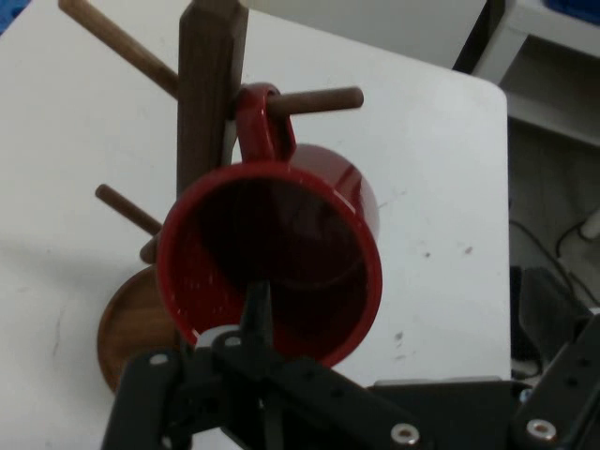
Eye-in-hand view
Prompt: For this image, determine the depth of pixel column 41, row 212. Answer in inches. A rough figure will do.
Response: 20

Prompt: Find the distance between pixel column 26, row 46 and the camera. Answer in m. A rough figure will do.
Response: 0.62

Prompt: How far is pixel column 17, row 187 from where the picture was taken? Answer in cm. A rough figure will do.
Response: 51

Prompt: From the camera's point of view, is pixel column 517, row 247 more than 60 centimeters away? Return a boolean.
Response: true

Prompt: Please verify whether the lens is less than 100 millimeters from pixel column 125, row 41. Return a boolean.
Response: false

